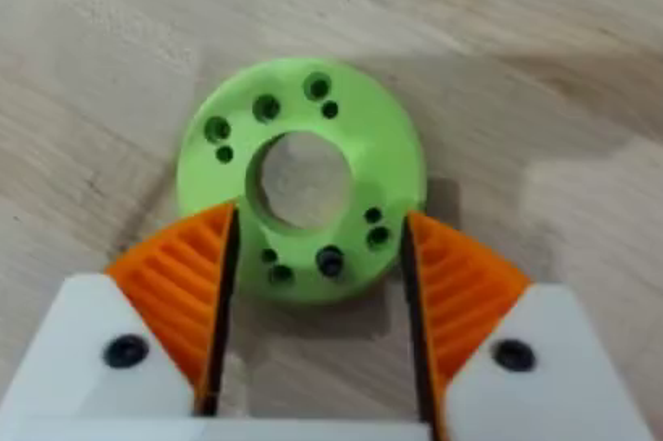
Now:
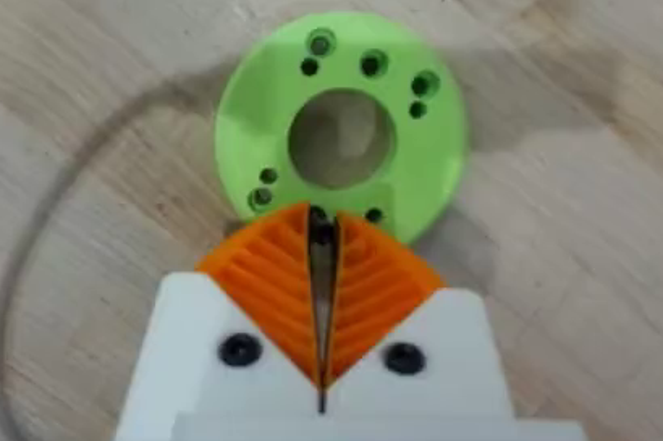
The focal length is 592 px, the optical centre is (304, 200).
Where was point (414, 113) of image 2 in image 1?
[329, 113]
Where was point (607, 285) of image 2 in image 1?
[590, 253]
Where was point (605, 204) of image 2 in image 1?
[568, 169]
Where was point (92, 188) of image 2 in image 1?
[60, 241]
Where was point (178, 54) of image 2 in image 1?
[112, 103]
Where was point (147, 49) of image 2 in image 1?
[84, 104]
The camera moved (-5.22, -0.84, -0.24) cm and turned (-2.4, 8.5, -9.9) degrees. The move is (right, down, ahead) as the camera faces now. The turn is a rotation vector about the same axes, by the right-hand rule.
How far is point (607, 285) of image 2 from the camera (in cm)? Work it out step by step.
In image 1: (590, 253)
Lens distortion: small
Without the rotation = (590, 253) rotated by (2.4, -8.5, 9.9) degrees = (477, 264)
Parallax in x = 477 - 607 = -130 px
Pixels from centre = 477 - 304 = 173 px
Depth = (focal length * move right - pixels from centre * move ahead) / parallax = (592 * (-5.22) - 173 * (-0.24)) / (-130) = (-3090.24 - (-41.52)) / (-130) = -3048.72 / (-130) = 23.5 cm
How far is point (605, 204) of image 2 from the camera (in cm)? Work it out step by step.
In image 1: (568, 169)
Lens distortion: small
Without the rotation = (568, 169) rotated by (2.4, -8.5, 9.9) degrees = (473, 183)
Parallax in x = 473 - 605 = -132 px
Pixels from centre = 473 - 304 = 169 px
Depth = (focal length * move right - pixels from centre * move ahead) / parallax = (592 * (-5.22) - 169 * (-0.24)) / (-132) = (-3090.24 - (-40.56)) / (-132) = -3049.68 / (-132) = 23.1 cm
